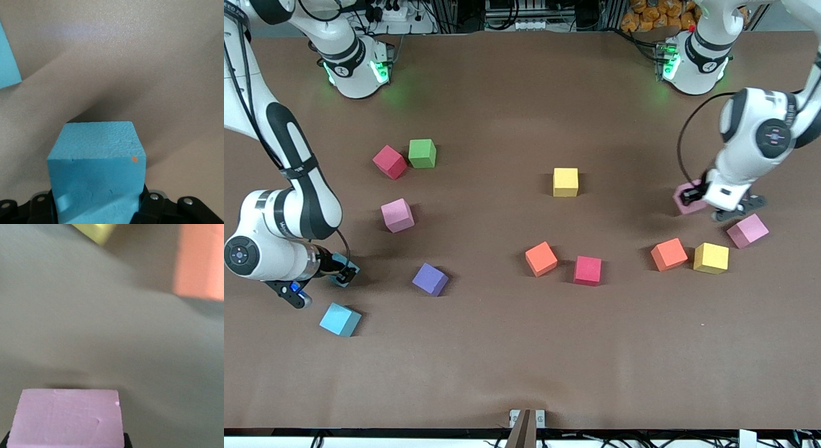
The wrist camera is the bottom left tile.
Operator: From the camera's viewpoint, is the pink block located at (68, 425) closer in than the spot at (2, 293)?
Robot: yes
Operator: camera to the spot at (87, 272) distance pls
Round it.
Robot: 20 centimeters, roughly.
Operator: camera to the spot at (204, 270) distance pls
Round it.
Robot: 16 centimeters, roughly.
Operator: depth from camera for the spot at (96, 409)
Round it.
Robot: The spot at (96, 409) sits about 15 centimeters away.
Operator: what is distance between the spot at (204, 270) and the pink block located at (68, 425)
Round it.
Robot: Around 12 centimeters.
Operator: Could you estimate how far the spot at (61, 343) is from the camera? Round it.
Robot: The spot at (61, 343) sits about 21 centimeters away.
